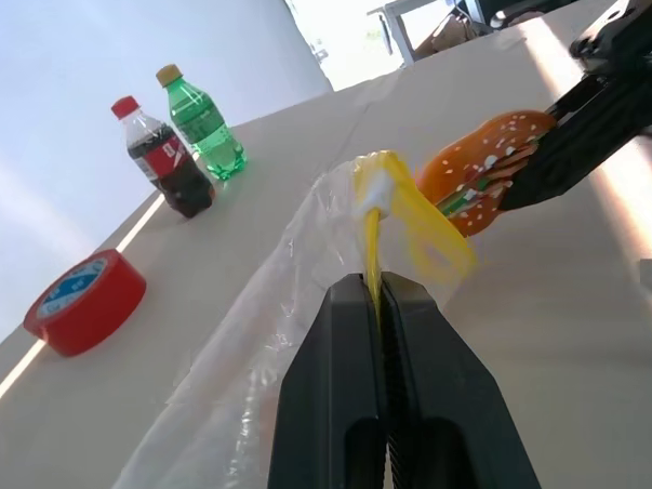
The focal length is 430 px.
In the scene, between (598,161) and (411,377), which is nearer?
(411,377)

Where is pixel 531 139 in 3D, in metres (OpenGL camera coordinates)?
(0.091, 0.047, -0.188)

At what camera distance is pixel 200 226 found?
1.692 ft

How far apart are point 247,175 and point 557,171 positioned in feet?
1.458

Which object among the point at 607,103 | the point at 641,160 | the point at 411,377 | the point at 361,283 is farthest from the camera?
the point at 641,160

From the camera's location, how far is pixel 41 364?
43.7 centimetres

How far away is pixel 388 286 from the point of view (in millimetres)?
86

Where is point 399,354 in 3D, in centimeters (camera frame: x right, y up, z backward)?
(1.2, -1.7, -6.7)

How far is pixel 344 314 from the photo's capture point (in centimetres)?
7.4

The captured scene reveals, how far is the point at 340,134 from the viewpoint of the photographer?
54.8 centimetres

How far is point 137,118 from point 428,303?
0.501 m

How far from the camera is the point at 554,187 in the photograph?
0.647 ft

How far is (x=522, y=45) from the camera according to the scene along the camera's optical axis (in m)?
0.486

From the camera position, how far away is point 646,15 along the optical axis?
0.516 feet

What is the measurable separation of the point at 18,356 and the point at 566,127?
1.875 ft

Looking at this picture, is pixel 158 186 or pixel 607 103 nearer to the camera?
pixel 607 103

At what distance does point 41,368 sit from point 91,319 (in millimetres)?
90

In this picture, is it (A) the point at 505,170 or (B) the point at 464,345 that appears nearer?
(B) the point at 464,345

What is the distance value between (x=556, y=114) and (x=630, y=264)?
3.24 inches

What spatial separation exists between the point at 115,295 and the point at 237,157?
25.6 centimetres

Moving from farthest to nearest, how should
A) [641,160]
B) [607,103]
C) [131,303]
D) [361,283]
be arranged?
1. [131,303]
2. [641,160]
3. [607,103]
4. [361,283]

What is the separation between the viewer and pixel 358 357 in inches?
2.58

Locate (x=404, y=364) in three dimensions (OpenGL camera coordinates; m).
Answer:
(0.012, -0.018, -0.065)
